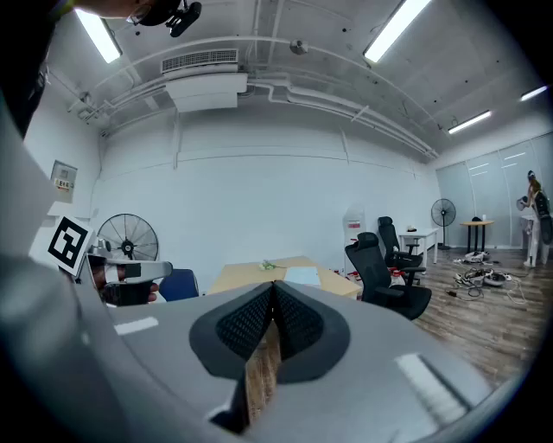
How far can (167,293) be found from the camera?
1.095m

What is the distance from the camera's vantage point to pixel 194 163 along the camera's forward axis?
1696mm

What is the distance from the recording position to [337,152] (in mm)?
2138

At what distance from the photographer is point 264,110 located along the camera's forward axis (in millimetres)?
1980

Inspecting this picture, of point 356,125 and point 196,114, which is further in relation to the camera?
point 356,125

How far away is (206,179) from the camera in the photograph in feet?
5.593

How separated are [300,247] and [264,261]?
62.2cm

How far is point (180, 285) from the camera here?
1142 millimetres

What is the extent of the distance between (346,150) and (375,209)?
128.6 cm

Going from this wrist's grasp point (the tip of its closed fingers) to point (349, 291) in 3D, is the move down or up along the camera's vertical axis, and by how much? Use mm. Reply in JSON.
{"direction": "down", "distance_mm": 453}

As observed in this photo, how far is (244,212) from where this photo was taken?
5.735 feet

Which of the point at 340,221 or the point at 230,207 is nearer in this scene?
the point at 230,207

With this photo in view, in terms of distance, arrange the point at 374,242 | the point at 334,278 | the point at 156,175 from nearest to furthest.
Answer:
1. the point at 334,278
2. the point at 374,242
3. the point at 156,175

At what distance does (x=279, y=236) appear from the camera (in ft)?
5.885

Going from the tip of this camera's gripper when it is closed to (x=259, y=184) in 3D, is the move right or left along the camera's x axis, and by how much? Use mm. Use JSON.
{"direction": "left", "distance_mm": 196}

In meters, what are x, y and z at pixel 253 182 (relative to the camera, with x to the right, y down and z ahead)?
(-0.289, -0.502, 1.813)

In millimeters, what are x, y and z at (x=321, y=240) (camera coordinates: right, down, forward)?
(723, 341, 1900)

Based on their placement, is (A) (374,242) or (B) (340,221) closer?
(A) (374,242)

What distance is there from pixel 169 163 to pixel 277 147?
171.2 cm

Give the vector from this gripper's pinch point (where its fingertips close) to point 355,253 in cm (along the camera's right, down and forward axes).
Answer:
(94.1, 36.4, 122.7)

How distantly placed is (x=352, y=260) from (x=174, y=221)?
91.24 inches

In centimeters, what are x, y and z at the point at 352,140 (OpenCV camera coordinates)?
(164.5, -160.1, 226.2)

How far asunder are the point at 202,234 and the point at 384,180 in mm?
3588

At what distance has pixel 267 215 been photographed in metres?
1.798

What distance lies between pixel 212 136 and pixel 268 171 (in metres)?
1.083

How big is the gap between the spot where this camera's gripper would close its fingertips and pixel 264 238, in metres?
1.672

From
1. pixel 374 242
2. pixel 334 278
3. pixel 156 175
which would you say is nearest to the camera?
pixel 334 278
